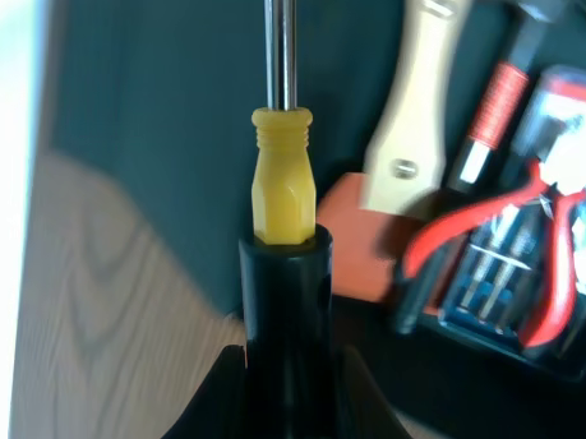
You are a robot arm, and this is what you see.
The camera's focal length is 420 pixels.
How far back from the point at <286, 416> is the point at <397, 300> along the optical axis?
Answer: About 0.136 meters.
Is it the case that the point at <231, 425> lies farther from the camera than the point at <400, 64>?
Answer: No.
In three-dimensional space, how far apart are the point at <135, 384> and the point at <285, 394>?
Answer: About 0.328 meters.
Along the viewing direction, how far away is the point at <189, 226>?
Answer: About 0.300 meters.
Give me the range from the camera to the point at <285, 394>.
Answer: About 0.081 meters.
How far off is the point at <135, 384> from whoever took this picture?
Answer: About 0.359 meters.
